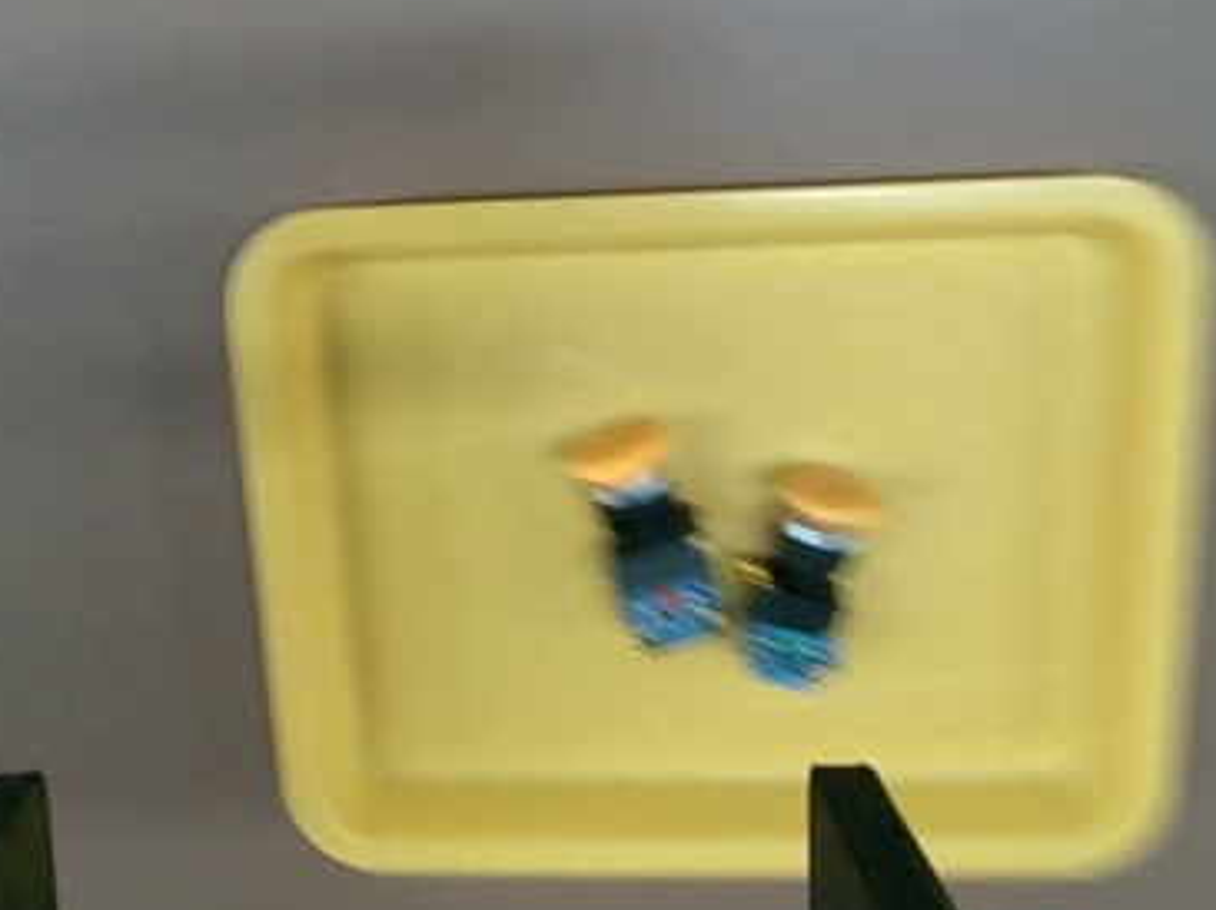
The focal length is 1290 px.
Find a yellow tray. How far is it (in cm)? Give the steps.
Position in the image: (978, 343)
Edges: (254, 526), (1197, 526)
Apparent size = 1197 − 254 = 943 px
Actual size ≈ 34.0 cm
Distance = focal length × actual size / apparent size = 1290 × 34.0 / 943 = 46.5 cm
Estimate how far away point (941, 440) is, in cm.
47.3
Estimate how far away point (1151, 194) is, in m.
0.423
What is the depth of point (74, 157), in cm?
47.8
